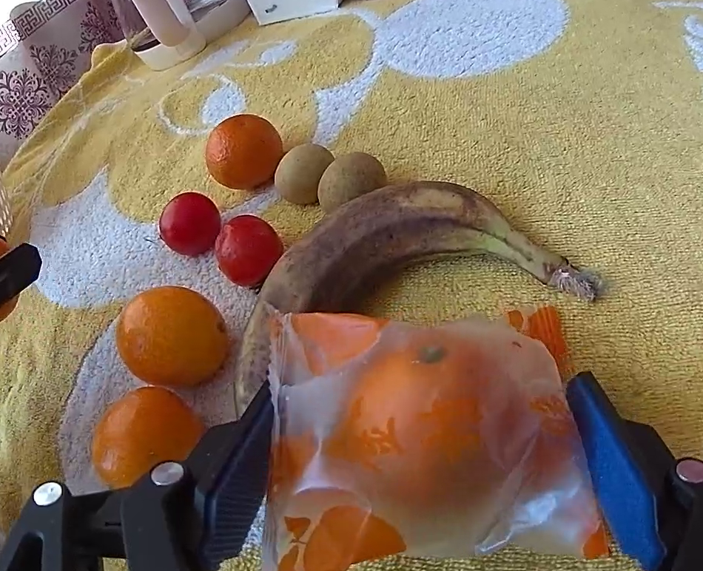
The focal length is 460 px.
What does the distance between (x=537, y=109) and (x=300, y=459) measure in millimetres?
185

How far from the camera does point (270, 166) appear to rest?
21.4cm

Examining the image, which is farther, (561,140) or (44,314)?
(44,314)

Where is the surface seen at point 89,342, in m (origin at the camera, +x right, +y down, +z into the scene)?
(-0.136, 0.030, 0.205)

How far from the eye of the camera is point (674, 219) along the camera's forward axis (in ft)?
0.44

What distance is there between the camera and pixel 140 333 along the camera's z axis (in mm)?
146

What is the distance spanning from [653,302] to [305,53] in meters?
0.28

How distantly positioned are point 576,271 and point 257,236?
0.379 ft

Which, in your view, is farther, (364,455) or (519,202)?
(519,202)

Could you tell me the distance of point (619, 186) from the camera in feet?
0.49

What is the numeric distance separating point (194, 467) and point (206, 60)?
1.335 feet

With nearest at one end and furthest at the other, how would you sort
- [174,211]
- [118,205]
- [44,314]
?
[174,211], [44,314], [118,205]

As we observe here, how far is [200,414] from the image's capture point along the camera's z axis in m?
0.16

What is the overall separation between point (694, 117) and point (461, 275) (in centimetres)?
13.9

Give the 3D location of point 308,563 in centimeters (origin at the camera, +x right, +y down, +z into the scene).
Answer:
(-1.1, 5.7, 8.2)

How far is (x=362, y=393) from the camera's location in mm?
95

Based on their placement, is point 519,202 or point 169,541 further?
point 519,202

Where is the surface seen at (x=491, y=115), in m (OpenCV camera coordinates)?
(0.065, -0.082, 0.199)

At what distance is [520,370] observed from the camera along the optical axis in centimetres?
9.8

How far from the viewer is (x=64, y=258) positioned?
10.29 inches

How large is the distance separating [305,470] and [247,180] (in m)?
0.16

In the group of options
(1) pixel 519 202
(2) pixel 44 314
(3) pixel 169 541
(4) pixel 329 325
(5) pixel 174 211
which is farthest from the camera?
(2) pixel 44 314

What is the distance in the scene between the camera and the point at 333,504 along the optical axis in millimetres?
86
